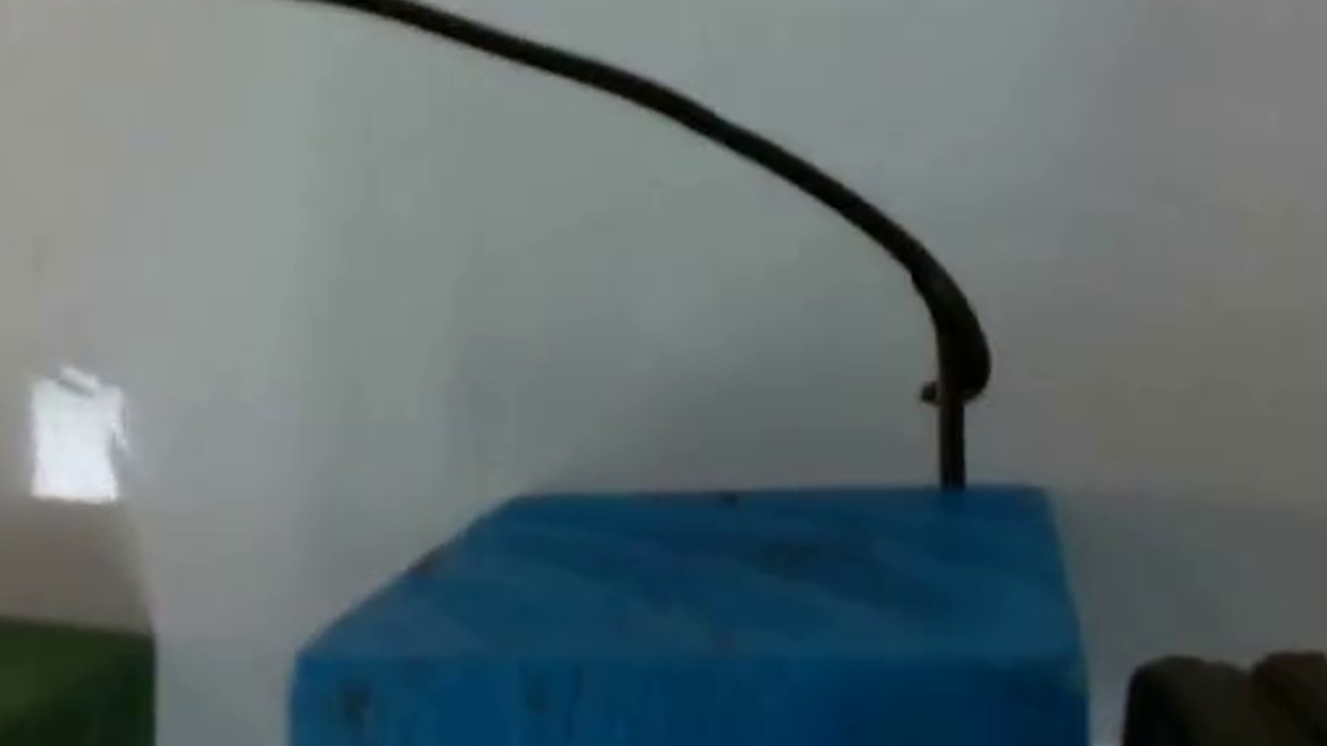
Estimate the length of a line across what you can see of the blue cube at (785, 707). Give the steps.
True size ≈ 4.9 cm
Endpoints: (292, 707), (1086, 707)
Size in pixels = 1086 - 292 = 794 px
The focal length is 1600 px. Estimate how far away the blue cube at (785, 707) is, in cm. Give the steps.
Distance from the camera = focal length × true size / size in pixels = 1600 × 4.9 / 794 = 9.9 cm
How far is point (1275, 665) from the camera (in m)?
0.117
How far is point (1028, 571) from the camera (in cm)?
11.5
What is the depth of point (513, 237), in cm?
15.0
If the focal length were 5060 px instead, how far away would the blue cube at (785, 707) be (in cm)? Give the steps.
Distance from the camera = focal length × true size / size in pixels = 5060 × 4.9 / 794 = 31.2 cm
